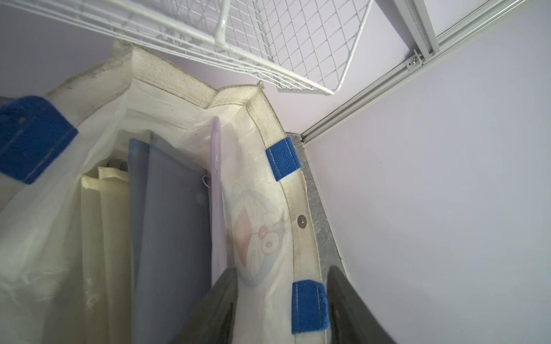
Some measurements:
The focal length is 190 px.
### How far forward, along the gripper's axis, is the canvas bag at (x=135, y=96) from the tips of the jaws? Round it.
Measured along the approach axis, the fingertips are short of the canvas bag by 11 centimetres.

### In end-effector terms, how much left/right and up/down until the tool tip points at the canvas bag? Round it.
Lining up the fingers on the canvas bag means moving them 12 centimetres to the left and 7 centimetres up.

